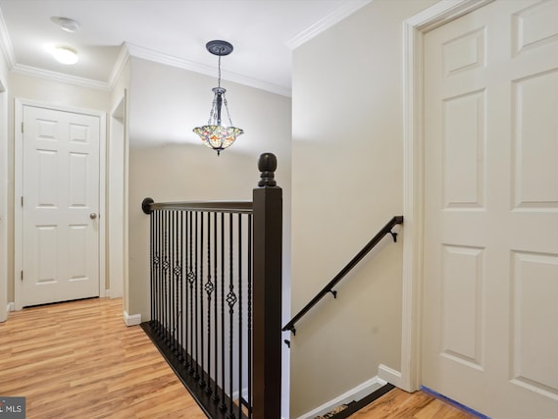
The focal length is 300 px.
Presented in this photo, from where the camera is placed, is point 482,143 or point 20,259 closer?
point 482,143

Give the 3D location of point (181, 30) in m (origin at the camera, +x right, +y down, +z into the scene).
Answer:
(-0.79, -1.45, 2.45)

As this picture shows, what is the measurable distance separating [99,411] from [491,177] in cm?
230

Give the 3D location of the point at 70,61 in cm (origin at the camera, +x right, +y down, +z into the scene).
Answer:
(-191, -135, 273)

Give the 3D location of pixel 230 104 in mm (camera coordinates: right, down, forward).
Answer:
(-529, -1150, 3317)

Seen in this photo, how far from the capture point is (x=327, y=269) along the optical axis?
91.6 inches

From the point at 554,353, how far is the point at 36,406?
249cm

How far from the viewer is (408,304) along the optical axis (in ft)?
5.77

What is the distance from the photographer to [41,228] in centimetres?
314

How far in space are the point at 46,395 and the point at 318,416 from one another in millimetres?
1723

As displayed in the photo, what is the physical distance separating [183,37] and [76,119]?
5.56ft

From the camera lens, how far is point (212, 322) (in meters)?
3.23

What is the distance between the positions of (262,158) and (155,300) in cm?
207

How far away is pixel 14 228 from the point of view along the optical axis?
2.99 meters

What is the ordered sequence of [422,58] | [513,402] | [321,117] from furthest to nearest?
[321,117] → [422,58] → [513,402]

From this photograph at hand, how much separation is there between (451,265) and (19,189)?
3.83m

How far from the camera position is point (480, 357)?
5.12 feet

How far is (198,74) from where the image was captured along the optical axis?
3.06 m

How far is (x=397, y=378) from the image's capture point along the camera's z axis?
5.86ft

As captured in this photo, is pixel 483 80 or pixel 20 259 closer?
pixel 483 80

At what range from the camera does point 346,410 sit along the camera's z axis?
1598 mm

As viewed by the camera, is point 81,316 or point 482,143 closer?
point 482,143

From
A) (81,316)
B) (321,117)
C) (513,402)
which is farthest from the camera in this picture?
(81,316)
